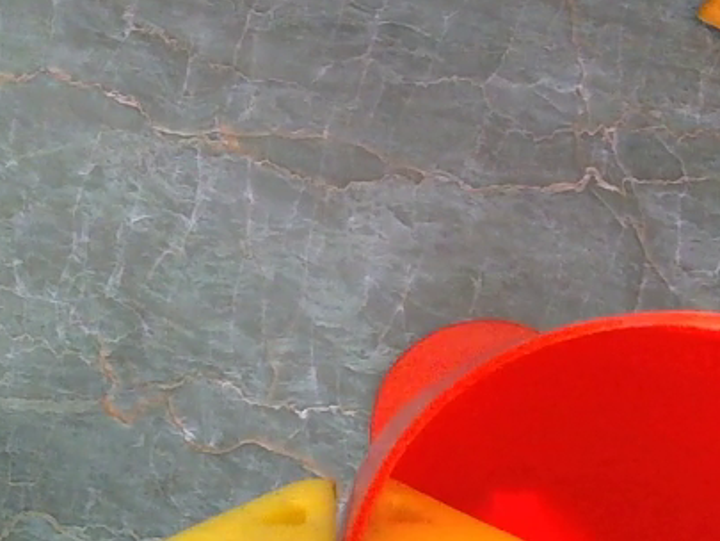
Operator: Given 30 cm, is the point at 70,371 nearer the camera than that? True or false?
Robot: true
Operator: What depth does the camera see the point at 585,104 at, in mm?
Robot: around 230 mm
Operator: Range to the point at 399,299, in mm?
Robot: around 231 mm
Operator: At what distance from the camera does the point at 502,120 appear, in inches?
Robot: around 9.1 in
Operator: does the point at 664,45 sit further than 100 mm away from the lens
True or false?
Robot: true
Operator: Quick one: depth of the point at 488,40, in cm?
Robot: around 23.5 cm
